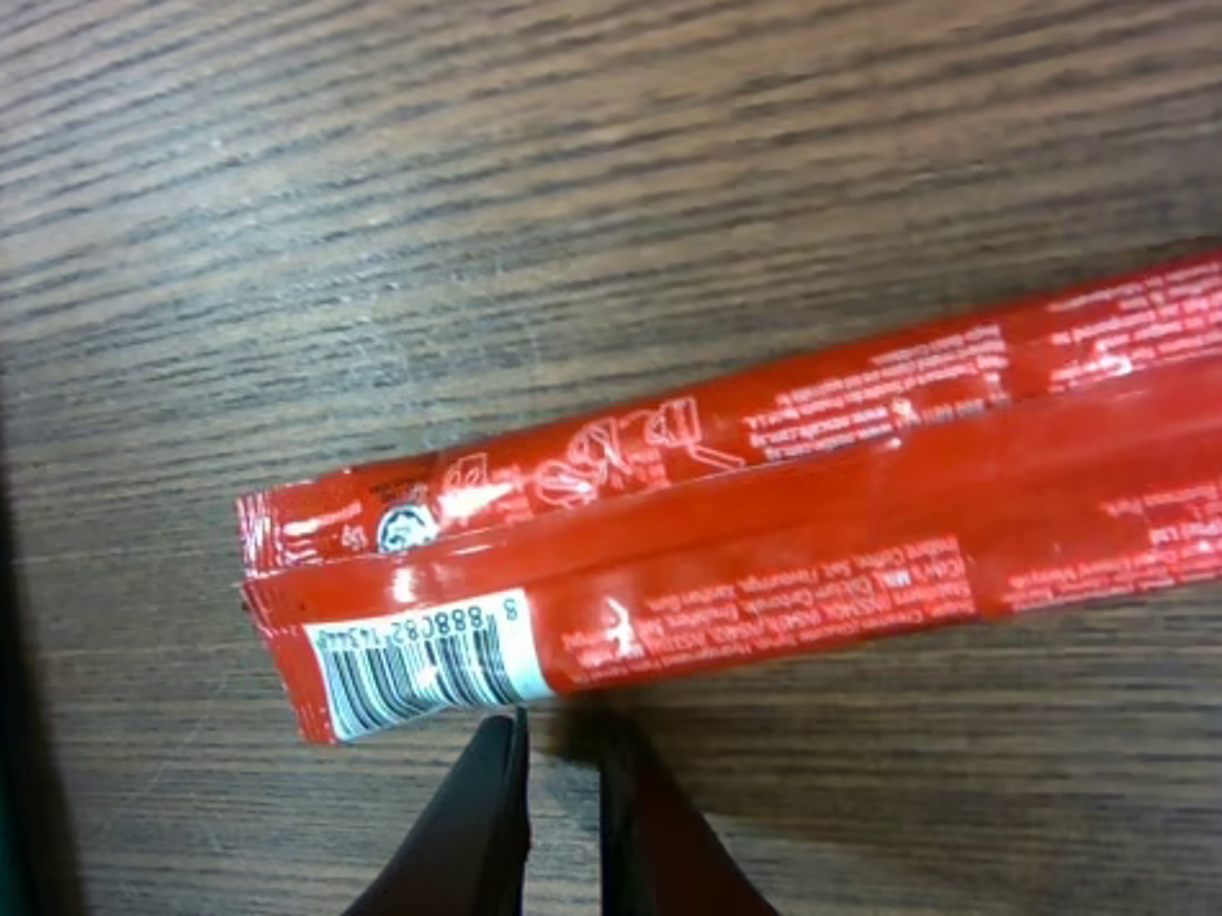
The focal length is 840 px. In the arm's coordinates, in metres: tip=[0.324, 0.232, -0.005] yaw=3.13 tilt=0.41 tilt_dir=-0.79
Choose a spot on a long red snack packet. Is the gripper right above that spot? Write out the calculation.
Long red snack packet: at (855, 479)
Going straight down, the gripper lands at: (576, 734)
Gap right in the image ≈ 0.030 m
Gap up in the image ≈ 0.035 m
Image right, in the arm's axes = (cos(yaw), sin(yaw)) = (cos(3.13), sin(3.13)) = (-1.000, 0.012)
Image up, in the arm's axes = (-sin(yaw), cos(yaw)) = (-0.012, -1.000)
Move = gap right × image right + gap up × image up = 0.030 × (-1.000, 0.012) + 0.035 × (-0.012, -1.000) = (-0.030, -0.035) m
New position = tip + move = (0.324, 0.232) + (-0.030, -0.035) = (0.294, 0.197) m
Distance to move = √((-0.030)² + (-0.035)²) = 0.046 m
Lined up (within 0.02 m)? 0.046 ≥ 0.02, so no
